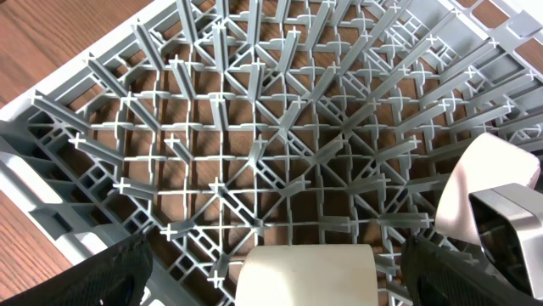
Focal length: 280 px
- Which of these two is further from the camera: the cup located at 307,274, the spot at pixel 217,161?
- the spot at pixel 217,161
- Depth order question: does the spot at pixel 288,237 come after the spot at pixel 332,44 going away from the camera?
- no
- Is the spot at pixel 366,268 or is the spot at pixel 162,201 the farther one from the camera?
- the spot at pixel 162,201
- Is distance camera to the spot at pixel 192,203 smaller than 19 centimetres?
- no
